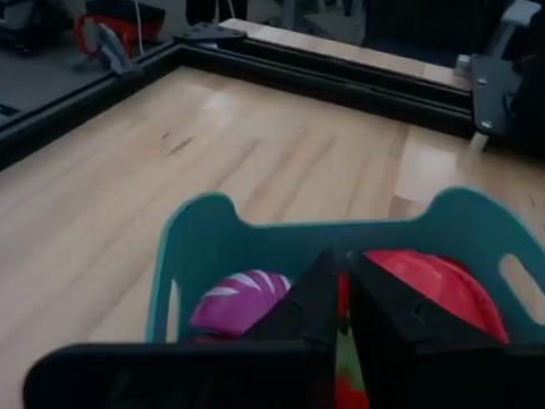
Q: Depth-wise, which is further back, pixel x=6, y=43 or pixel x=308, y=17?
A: pixel x=6, y=43
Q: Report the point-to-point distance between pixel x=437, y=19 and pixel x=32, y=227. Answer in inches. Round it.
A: about 63 in
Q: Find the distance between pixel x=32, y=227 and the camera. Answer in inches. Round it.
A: about 9 in
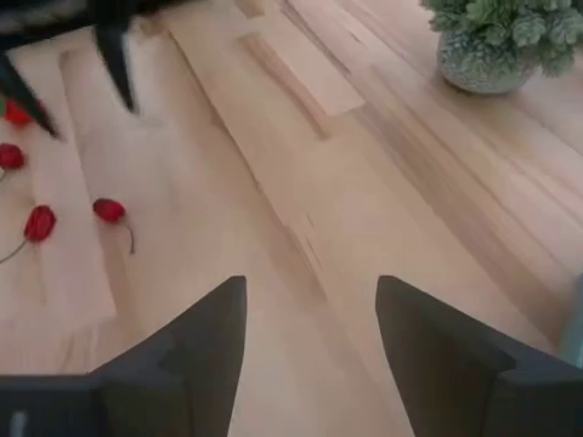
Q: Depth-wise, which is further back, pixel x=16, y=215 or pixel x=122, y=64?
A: pixel x=16, y=215
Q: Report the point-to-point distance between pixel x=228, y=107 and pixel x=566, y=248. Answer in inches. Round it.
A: about 12 in
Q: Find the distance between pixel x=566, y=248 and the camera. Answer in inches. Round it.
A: about 12 in
